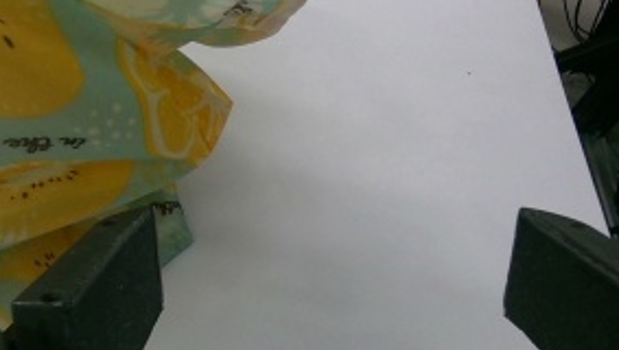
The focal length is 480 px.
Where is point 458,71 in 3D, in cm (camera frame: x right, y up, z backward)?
(8.1, 5.7, -26.8)

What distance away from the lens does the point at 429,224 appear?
0.193 metres

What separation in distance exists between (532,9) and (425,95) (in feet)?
0.470

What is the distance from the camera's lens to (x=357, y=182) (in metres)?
0.200

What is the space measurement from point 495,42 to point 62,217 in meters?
0.265

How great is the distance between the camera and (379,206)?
194 mm

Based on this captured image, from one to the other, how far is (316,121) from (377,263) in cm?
7.6

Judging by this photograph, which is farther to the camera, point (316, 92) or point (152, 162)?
point (316, 92)

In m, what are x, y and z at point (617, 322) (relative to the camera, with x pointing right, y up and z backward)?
(0.045, -0.022, -0.069)

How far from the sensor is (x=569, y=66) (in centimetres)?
120.5

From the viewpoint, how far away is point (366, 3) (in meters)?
0.299

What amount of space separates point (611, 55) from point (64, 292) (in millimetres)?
1346

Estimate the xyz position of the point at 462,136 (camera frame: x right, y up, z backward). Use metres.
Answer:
(0.073, 0.018, -0.232)

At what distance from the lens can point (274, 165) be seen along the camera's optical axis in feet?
0.650

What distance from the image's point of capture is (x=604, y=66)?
3.974ft

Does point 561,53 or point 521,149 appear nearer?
point 521,149

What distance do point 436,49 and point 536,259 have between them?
21.3 cm

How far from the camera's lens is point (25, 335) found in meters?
0.062

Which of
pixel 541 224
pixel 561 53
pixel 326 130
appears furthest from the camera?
pixel 561 53

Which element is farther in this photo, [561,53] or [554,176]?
[561,53]

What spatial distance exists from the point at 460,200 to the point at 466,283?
0.040 m

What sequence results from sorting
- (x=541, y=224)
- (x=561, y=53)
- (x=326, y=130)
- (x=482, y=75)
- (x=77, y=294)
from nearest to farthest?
1. (x=77, y=294)
2. (x=541, y=224)
3. (x=326, y=130)
4. (x=482, y=75)
5. (x=561, y=53)

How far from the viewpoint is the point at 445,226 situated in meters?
0.193
